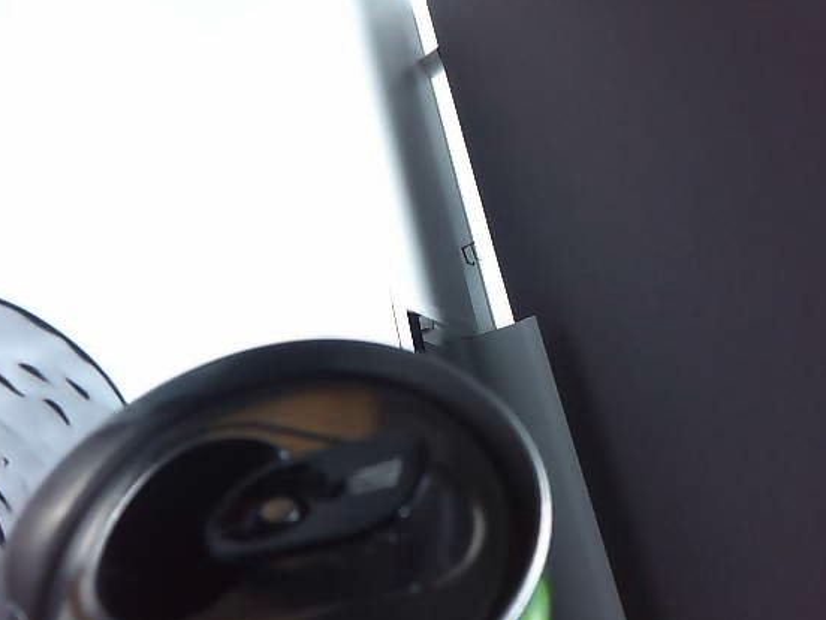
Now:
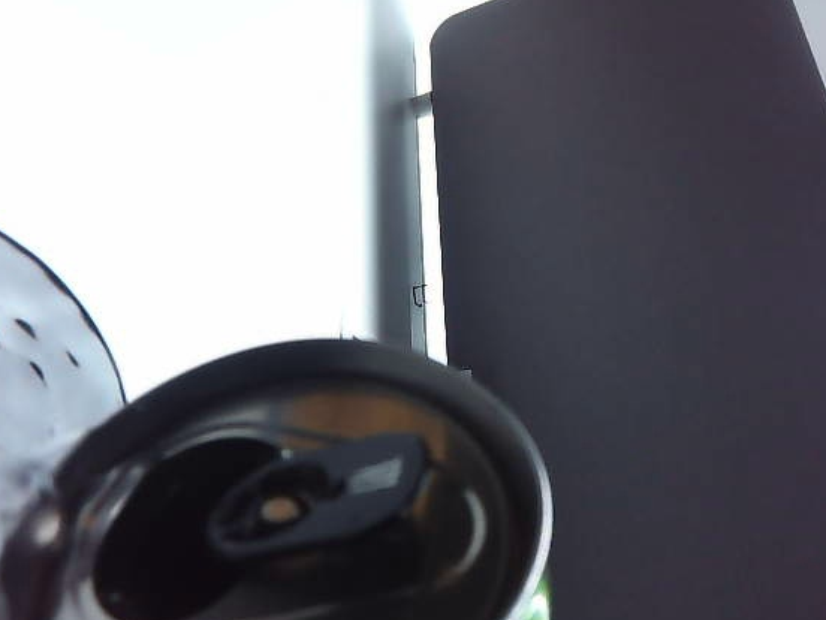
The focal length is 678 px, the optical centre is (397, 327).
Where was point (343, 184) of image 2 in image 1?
[364, 164]
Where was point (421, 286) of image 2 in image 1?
[470, 245]
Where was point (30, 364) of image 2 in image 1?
[46, 401]
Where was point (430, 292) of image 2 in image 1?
[481, 249]
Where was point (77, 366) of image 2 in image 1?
[85, 394]
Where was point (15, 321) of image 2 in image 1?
[20, 365]
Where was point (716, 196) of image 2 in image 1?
[753, 72]
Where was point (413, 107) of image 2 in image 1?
[423, 67]
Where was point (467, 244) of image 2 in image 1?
[506, 190]
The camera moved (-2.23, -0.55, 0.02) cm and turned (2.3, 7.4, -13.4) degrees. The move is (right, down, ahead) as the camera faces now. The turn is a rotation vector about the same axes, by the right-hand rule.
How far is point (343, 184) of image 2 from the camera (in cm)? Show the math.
Same point in image 1: (364, 164)
Lens distortion: small
Without the rotation = (364, 164) rotated by (-2.3, -7.4, 13.4) degrees = (313, 177)
Shift in x = 313 - 343 = -30 px
Pixels from centre = 313 - 397 = -84 px
Depth = (focal length · move right - pixels from centre · move ahead) / shift = (678 · (-2.23) - (-84) · 0.02) / (-30) = (-1511.94 - (-1.68)) / (-30) = -1510.26 / (-30) = 50.3 cm
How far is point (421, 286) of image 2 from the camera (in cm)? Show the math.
Same point in image 1: (470, 245)
Lens distortion: small
Without the rotation = (470, 245) rotated by (-2.3, -7.4, 13.4) degrees = (396, 282)
Shift in x = 396 - 421 = -25 px
Pixels from centre = 396 - 397 = -1 px
Depth = (focal length · move right - pixels from centre · move ahead) / shift = (678 · (-2.23) - (-1) · 0.02) / (-25) = (-1511.94 - (-0.02)) / (-25) = -1511.92 / (-25) = 60.5 cm
